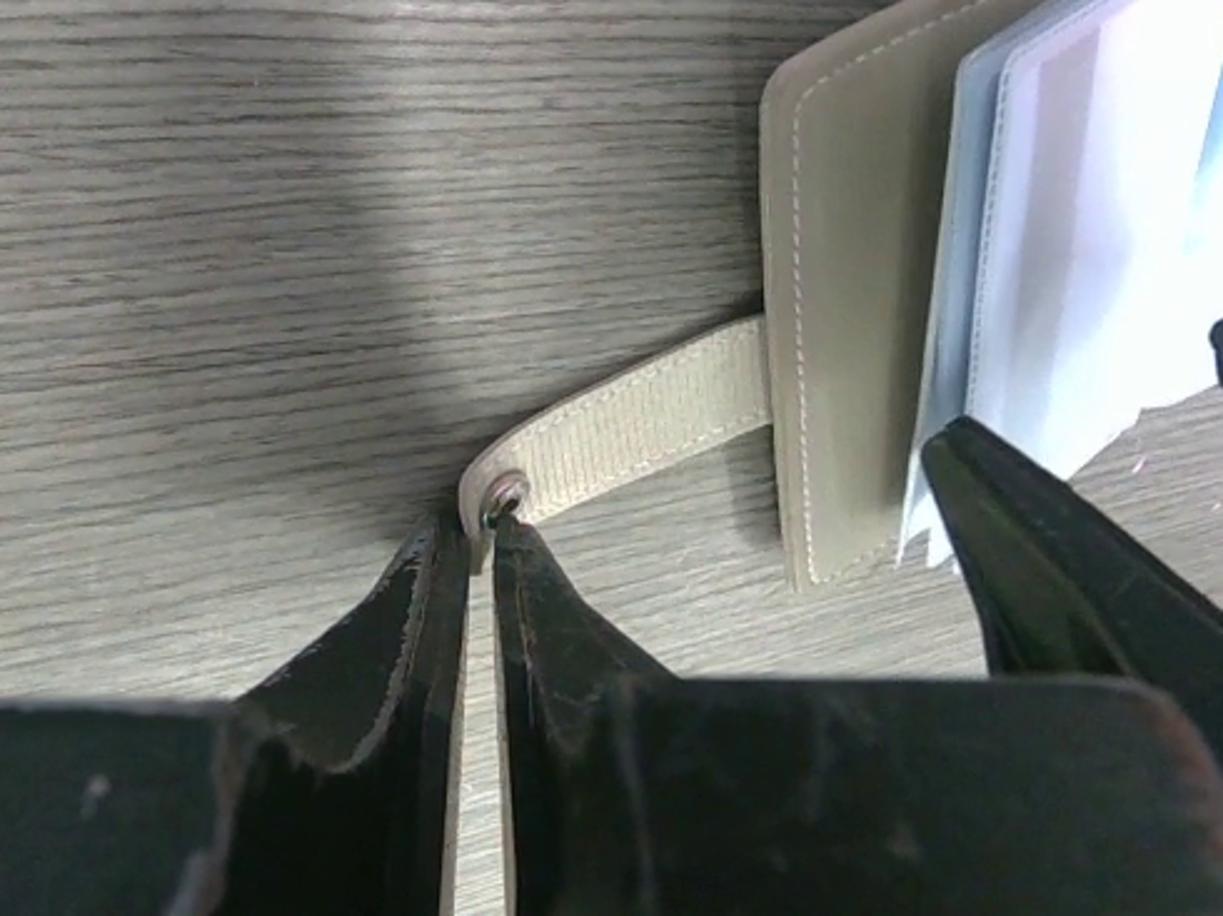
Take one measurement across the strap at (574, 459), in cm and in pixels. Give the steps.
Actual size ≈ 5.5 cm
Edge pixels: (459, 518), (764, 363)
Size in pixels = √((764 − 459)² + (518 − 363)²) = 342 px
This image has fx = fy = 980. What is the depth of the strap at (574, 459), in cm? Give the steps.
Distance = focal length × actual size / size in pixels = 980 × 5.5 / 342 = 15.8 cm
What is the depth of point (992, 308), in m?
0.152
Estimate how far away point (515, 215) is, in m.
0.128
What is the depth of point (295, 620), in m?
0.149
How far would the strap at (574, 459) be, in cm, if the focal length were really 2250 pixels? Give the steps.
Distance = focal length × actual size / size in pixels = 2250 × 5.5 / 342 = 36.2 cm
